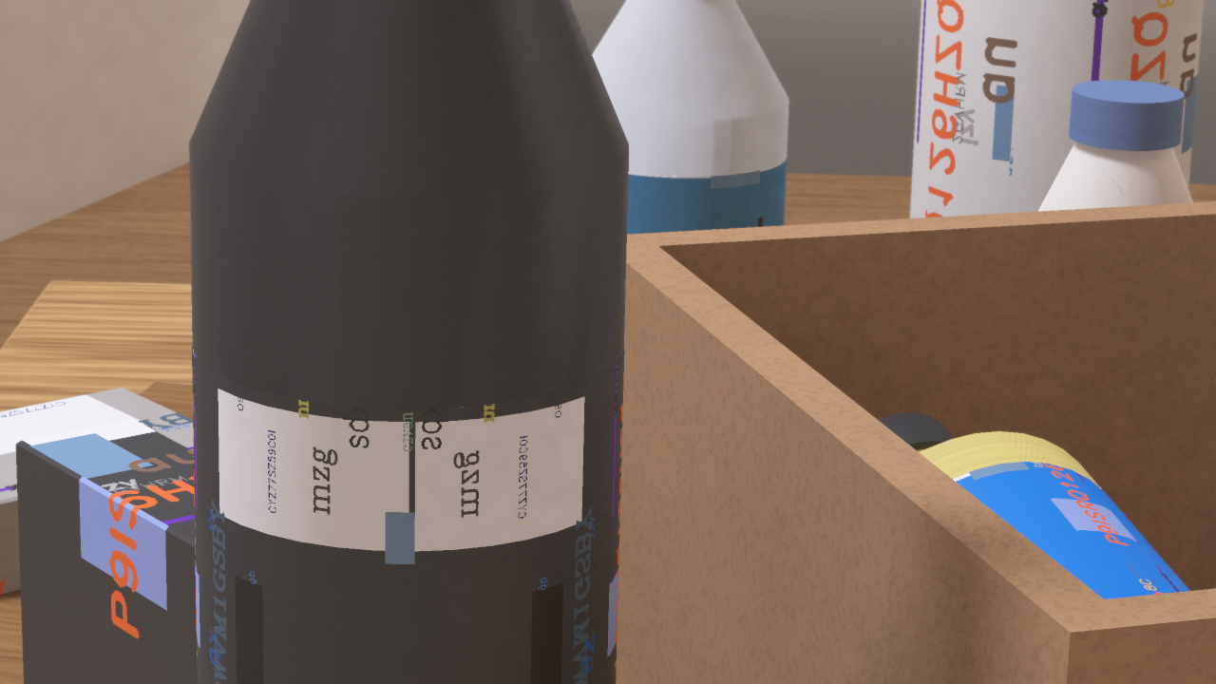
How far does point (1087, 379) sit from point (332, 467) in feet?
1.023

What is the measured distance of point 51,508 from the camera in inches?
25.19

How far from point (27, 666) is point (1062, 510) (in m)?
0.226

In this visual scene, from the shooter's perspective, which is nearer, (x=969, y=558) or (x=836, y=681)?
(x=969, y=558)

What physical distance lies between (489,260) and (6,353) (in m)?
0.571

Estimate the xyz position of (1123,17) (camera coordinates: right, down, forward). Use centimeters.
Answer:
(15.6, -9.8, 91.9)

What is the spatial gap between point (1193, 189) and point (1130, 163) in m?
4.564

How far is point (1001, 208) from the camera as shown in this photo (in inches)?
36.99

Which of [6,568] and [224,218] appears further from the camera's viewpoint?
[6,568]

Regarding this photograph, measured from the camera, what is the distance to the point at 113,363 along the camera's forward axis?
1027mm

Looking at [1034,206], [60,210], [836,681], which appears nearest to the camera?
[836,681]

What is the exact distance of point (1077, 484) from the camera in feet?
2.088

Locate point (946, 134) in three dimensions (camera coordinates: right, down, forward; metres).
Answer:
(0.106, -0.065, 0.948)

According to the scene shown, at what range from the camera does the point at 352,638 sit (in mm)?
512

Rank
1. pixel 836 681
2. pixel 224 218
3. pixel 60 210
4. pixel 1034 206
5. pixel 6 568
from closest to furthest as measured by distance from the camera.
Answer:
pixel 224 218 → pixel 836 681 → pixel 6 568 → pixel 1034 206 → pixel 60 210

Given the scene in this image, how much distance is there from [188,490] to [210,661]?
92mm

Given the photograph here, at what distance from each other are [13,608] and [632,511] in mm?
194

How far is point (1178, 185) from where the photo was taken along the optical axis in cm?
81.5

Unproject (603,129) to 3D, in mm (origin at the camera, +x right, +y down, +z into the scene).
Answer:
(-1, -36, 513)

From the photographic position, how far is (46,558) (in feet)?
2.119

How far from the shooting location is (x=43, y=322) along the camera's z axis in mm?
1072

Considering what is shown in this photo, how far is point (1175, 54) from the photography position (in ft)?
3.064
